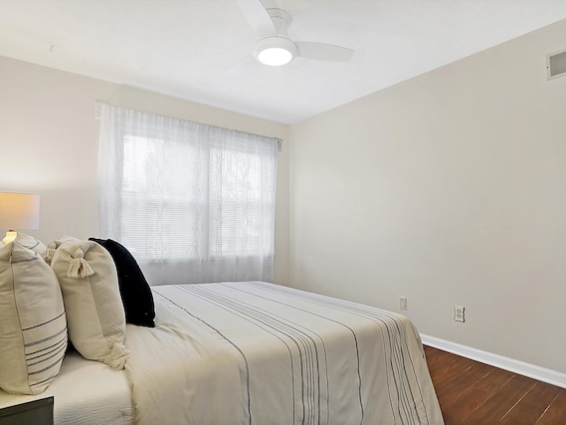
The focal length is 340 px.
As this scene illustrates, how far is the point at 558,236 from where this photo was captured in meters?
2.34

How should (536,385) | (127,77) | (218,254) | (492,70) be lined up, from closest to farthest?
(536,385) < (492,70) < (127,77) < (218,254)

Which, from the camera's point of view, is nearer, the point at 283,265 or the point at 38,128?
the point at 38,128

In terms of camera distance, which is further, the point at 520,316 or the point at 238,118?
the point at 238,118

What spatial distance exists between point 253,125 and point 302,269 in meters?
1.94

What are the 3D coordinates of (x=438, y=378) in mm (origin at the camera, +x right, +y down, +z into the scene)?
(1085, 1161, 2369)

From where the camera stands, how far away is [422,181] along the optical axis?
3.15m

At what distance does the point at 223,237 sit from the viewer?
392cm

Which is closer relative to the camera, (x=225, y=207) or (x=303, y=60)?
(x=303, y=60)

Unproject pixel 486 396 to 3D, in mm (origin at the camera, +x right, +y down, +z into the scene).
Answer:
(1273, 1148, 2115)

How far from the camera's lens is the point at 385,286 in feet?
11.2

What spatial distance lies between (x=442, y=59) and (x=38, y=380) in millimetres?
3329

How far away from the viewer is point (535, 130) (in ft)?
8.06

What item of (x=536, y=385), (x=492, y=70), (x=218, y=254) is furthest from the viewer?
(x=218, y=254)

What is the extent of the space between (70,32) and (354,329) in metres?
2.80

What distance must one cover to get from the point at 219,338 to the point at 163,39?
2.27 metres

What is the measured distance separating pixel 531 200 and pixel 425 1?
5.16 ft

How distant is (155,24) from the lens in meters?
2.38

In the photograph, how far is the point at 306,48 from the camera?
2.17 metres

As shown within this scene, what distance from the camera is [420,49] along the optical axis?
8.89ft

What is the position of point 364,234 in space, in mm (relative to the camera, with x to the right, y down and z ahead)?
(876, 235, 3636)

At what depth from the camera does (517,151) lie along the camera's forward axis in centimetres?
254

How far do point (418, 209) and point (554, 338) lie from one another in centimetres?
136
